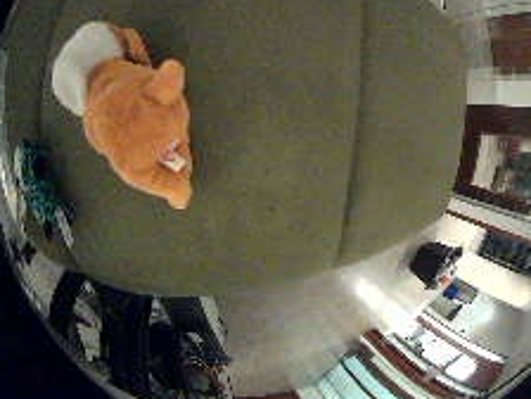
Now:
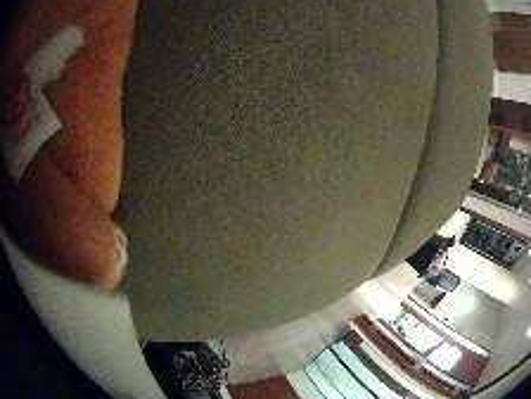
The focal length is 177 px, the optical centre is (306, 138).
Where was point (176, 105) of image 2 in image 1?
[205, 148]
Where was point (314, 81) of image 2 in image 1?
[256, 136]
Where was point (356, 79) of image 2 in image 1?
[279, 131]
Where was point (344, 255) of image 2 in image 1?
[293, 229]
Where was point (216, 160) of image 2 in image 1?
[220, 167]
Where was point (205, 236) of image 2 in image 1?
[214, 200]
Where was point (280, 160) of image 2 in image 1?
[245, 168]
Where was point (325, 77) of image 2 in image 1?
[262, 133]
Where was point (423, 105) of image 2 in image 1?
[339, 136]
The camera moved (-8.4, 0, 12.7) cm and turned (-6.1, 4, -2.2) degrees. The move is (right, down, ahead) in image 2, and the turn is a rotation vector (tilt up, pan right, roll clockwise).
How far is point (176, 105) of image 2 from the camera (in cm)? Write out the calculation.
Match in image 1: (205, 148)
Lens distortion: too large to triangulate
Estimated depth ≈ 6.2 cm
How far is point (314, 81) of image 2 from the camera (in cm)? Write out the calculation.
Match in image 1: (256, 136)
Lens distortion: small
With the camera's turn undone = (256, 136) rotated by (6.1, -4, 2.2) degrees = (242, 115)
Parallax in x = 242 − 314 = -72 px
Pixels from centre = 242 − 306 = -64 px
Depth = (focal length × move right − pixels from centre × move ahead) ÷ parallax = (177 × (-8.4) − (-64) × 12.7) ÷ (-72) = (-1486.8 − (-812.8)) ÷ (-72) = -674 ÷ (-72) = 9.4 cm
